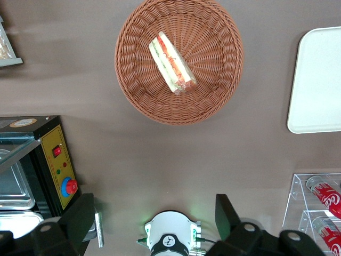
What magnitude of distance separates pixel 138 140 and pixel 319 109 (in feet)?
1.674

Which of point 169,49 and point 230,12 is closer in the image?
point 169,49

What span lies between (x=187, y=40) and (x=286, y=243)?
18.61 inches

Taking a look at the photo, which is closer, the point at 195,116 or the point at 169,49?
the point at 169,49

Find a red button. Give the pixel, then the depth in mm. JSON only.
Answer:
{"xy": [57, 151], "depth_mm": 571}

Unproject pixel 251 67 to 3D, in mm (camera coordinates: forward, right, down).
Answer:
(519, 200, -160)

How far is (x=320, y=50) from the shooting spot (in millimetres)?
495

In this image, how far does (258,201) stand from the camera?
0.692 meters

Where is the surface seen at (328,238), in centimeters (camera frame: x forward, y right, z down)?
(55.6, 42.2, 29.0)

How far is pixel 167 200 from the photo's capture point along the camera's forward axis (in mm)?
707

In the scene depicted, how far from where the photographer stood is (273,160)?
627mm

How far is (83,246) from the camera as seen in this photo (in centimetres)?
73.1

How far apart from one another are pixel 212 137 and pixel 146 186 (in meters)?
0.276

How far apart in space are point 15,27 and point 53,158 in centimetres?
33.5

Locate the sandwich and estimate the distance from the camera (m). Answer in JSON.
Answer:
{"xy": [171, 63], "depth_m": 0.433}

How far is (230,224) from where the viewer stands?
0.368 feet

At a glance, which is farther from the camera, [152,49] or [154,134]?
[154,134]

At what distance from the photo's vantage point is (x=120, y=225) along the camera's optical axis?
764mm

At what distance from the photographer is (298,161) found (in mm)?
624

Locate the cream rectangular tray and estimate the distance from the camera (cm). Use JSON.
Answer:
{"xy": [320, 80], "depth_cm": 52.4}

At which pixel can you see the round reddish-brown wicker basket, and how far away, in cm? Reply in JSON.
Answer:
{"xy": [138, 101], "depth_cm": 52.1}
